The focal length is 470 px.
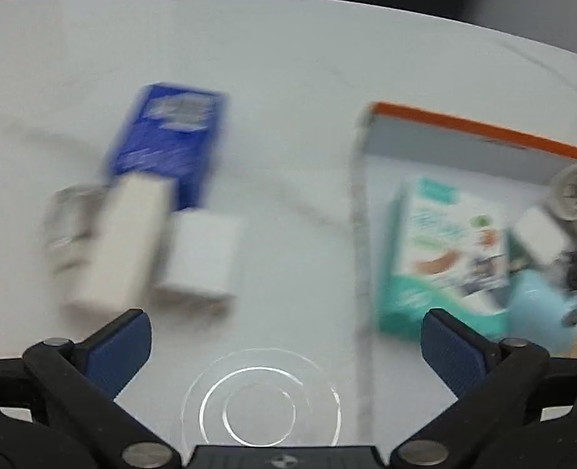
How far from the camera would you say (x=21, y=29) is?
1.275 ft

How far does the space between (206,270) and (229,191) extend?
7.8cm

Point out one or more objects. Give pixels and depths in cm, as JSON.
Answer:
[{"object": "bandage box", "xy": [446, 248], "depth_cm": 26.8}, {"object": "orange-rimmed tray", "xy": [491, 128], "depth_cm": 32.7}, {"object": "blue box", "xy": [170, 140], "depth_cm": 28.4}]

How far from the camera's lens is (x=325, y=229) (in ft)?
1.00

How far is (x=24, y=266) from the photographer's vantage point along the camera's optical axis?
255 millimetres

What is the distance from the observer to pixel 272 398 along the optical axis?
0.24 meters

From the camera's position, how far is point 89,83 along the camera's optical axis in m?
0.35

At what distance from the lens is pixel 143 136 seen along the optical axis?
0.28 metres

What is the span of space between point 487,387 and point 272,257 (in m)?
0.21

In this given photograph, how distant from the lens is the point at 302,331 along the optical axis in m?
0.26

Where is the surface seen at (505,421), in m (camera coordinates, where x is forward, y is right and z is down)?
(0.070, 0.037, 0.033)

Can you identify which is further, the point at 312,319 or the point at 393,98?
the point at 393,98

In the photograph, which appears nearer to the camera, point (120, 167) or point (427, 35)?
point (120, 167)

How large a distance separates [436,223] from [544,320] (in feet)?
0.30

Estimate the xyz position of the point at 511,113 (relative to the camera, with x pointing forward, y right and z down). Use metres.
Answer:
(0.415, 0.221, -0.117)

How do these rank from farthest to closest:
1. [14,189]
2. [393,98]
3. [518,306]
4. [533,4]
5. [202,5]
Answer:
[533,4] > [202,5] > [393,98] > [14,189] > [518,306]

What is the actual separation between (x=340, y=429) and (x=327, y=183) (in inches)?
6.65

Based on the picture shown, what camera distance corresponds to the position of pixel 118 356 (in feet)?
0.38
